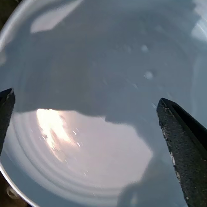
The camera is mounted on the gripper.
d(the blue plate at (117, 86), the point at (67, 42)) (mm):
51
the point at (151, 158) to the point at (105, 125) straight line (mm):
53
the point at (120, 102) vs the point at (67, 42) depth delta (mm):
26
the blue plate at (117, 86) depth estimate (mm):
165
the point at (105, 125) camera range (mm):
171
